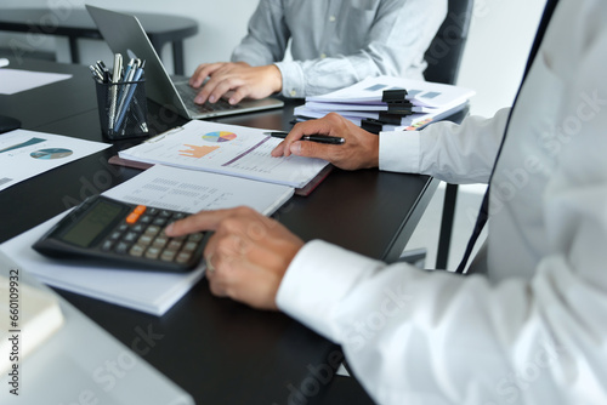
- In this image, which is closer: the document located at x=226, y=154 or the black calculator located at x=123, y=237?
- the black calculator
- Relative to the shirt cuff located at x=322, y=284, how far back does the shirt sleeve located at x=446, y=149 sit? No need to be exact.
- approx. 34 cm
- Quick one: depth of the notebook located at x=157, y=73? No need to be exact.
- approx. 134 cm
- Which is further off, the black pen located at x=310, y=137 or the spot at pixel x=134, y=295?
- the black pen located at x=310, y=137
